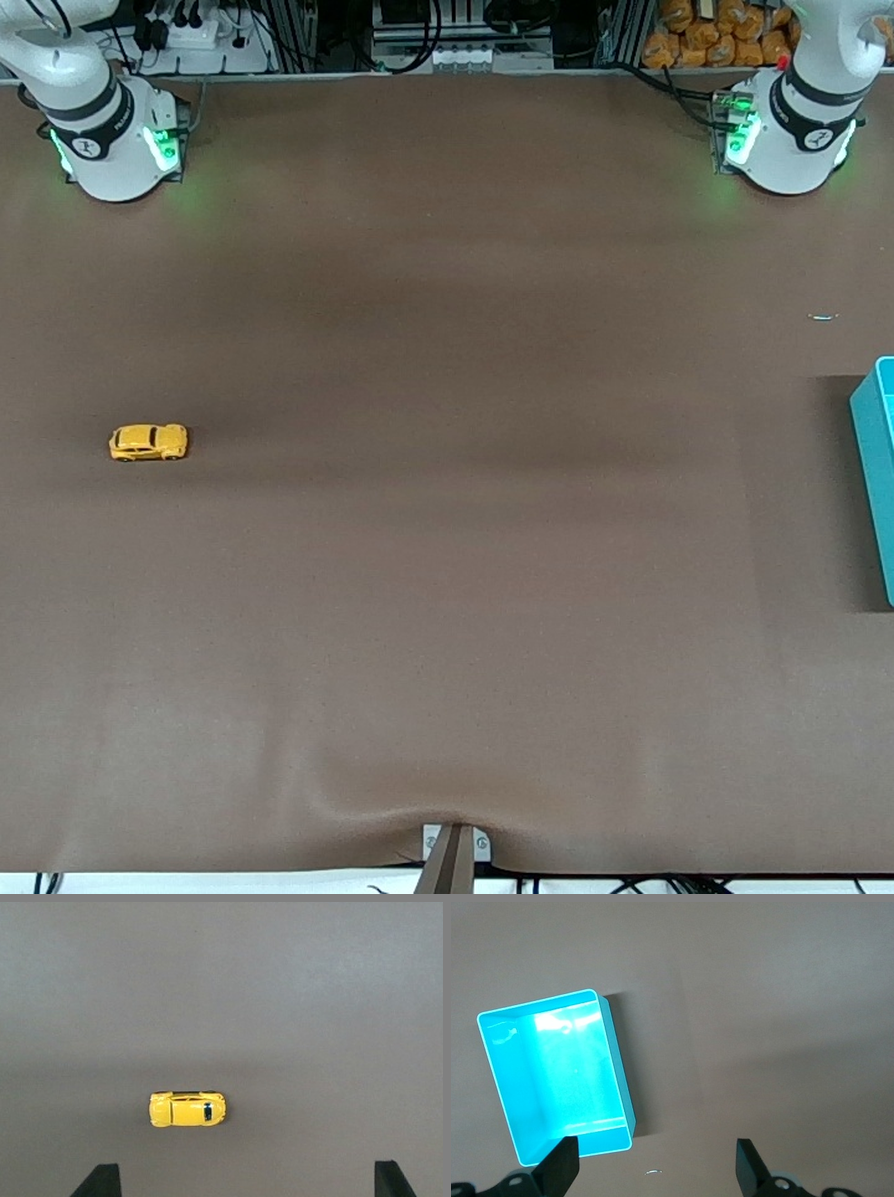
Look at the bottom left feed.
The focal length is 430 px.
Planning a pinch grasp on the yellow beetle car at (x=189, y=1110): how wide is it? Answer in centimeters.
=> 4.5 centimeters.
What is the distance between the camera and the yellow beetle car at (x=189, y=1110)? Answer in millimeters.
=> 580 millimeters.
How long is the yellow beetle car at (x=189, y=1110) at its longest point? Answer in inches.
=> 4.2 inches.
